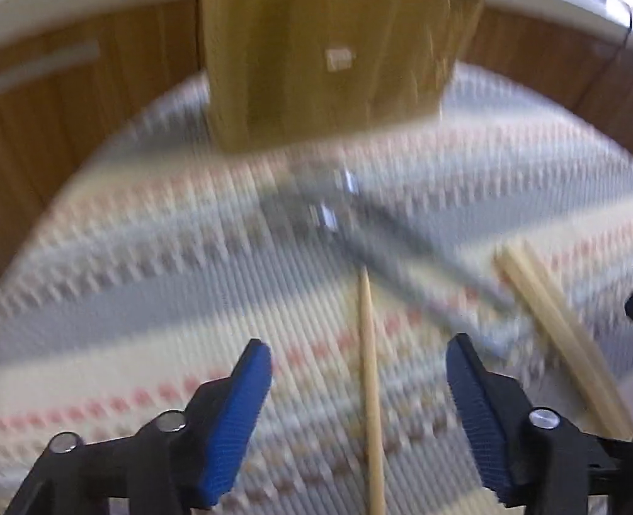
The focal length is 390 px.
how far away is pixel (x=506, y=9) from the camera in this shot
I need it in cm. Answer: about 43 cm
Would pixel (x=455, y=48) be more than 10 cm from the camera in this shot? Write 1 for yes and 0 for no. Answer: 1
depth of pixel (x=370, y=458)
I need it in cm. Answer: about 16 cm
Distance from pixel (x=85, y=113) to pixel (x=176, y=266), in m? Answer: about 0.29 m
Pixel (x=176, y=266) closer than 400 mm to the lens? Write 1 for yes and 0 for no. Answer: 1
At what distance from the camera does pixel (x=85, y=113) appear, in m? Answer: about 0.35 m
